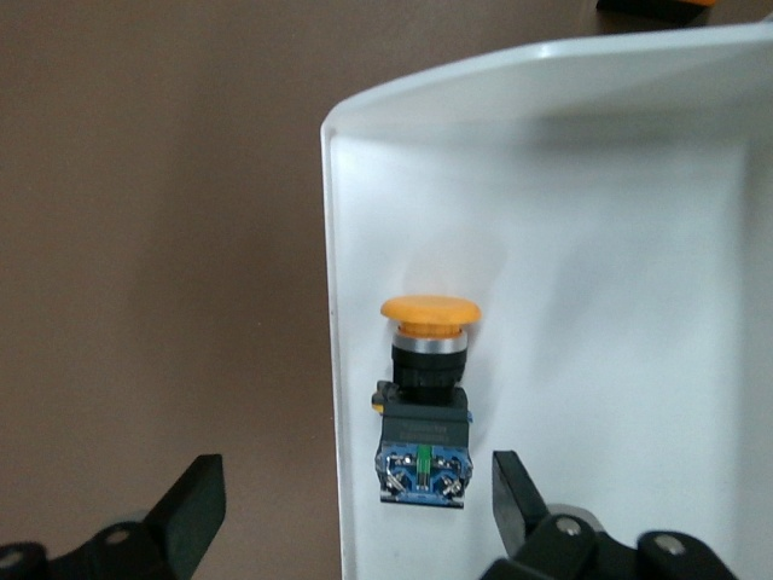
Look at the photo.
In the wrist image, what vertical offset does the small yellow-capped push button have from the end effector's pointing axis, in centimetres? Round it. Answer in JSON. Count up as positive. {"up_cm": 5}
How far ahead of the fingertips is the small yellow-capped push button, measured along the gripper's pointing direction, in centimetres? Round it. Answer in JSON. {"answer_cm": 3}
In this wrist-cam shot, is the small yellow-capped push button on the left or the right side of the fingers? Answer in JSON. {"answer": "right"}
